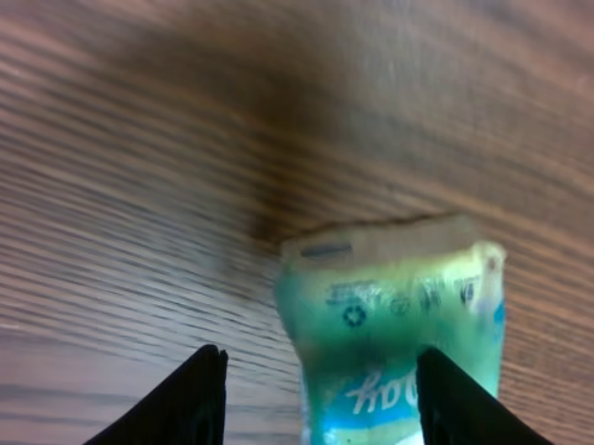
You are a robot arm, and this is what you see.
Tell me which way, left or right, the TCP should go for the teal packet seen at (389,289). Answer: Hmm, right.
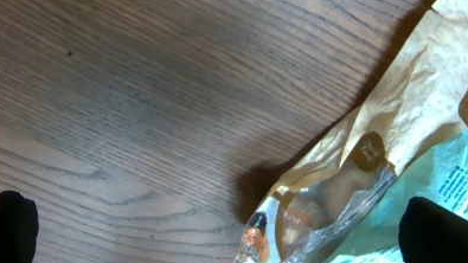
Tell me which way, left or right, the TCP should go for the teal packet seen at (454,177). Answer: Hmm, right.
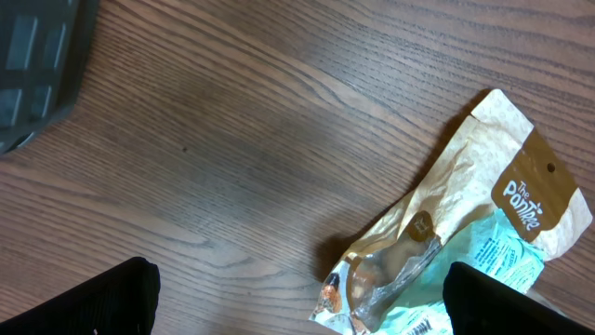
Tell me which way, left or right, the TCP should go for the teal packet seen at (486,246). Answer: Hmm, right.
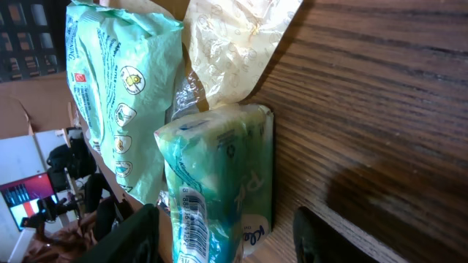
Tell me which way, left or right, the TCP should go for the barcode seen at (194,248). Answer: Hmm, left.
